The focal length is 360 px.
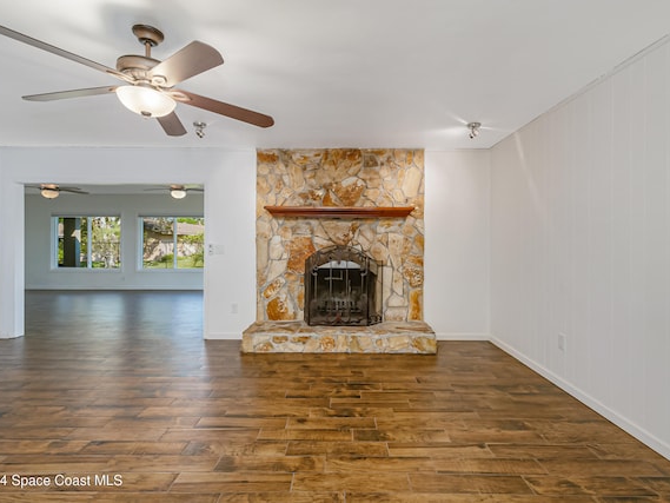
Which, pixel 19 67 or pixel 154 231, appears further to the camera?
pixel 154 231

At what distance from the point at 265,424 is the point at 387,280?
2.46 m

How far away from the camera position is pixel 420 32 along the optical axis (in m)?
1.97

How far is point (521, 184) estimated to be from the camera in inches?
141

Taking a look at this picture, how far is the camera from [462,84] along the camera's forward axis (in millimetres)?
2605

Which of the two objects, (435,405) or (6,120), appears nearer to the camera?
(435,405)

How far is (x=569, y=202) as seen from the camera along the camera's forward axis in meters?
2.80

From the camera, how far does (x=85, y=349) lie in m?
4.02

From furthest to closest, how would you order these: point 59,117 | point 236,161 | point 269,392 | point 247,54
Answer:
point 236,161
point 59,117
point 269,392
point 247,54

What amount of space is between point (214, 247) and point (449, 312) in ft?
9.59

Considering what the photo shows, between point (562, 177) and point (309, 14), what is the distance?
7.54 ft

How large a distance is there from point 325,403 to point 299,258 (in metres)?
2.07

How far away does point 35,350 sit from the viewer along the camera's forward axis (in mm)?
3943

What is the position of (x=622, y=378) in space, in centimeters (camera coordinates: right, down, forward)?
(181, 80, 226)

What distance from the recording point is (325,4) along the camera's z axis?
5.75 feet

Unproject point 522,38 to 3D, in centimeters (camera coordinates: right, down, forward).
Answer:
(105, -119, 202)

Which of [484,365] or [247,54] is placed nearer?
[247,54]

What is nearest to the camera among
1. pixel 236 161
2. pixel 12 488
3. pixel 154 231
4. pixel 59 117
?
pixel 12 488

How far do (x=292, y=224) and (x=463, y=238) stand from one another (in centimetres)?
206

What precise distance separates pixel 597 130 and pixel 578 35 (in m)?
0.78

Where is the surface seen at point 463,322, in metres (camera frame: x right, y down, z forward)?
(1.55, 0.85, 4.36)

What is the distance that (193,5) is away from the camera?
1763 millimetres

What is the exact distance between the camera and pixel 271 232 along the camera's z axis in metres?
4.37
